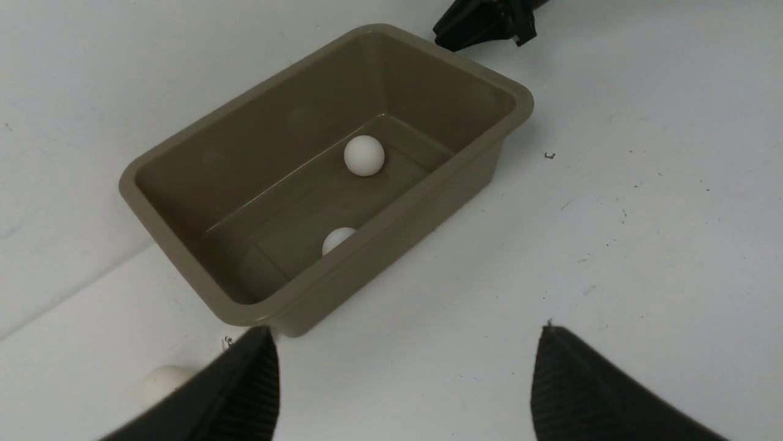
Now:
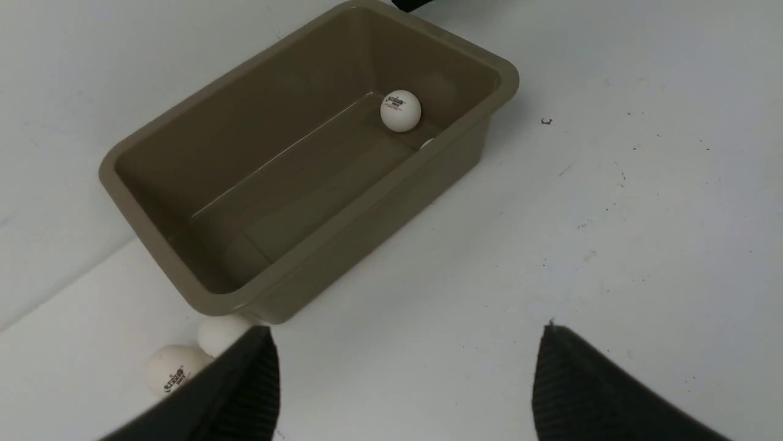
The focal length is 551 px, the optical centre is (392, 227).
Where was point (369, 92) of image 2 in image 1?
[381, 113]
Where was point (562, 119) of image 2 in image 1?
[566, 154]
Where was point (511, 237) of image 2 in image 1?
[514, 266]
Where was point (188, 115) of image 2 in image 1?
[207, 133]
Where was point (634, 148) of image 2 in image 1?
[635, 186]
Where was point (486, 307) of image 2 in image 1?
[488, 335]
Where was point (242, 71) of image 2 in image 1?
[261, 93]
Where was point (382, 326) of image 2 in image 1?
[386, 348]
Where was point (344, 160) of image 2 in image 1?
[354, 182]
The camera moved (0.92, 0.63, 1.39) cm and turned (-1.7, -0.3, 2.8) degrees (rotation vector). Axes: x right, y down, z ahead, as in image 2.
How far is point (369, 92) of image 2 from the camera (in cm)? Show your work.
In image 1: (381, 113)
Lens distortion: small
With the camera's turn undone = (381, 113) rotated by (1.7, 0.3, -2.8) degrees = (378, 96)
Shift in x = 378 - 369 = 9 px, too small to triangulate
Depth by eye ≈ 61.4 cm
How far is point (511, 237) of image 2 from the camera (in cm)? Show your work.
In image 1: (514, 266)
Lens distortion: small
With the camera's turn undone = (514, 266) rotated by (1.7, 0.3, -2.8) degrees = (518, 244)
Shift in x = 518 - 511 = 7 px, too small to triangulate
Depth by eye ≈ 46.8 cm
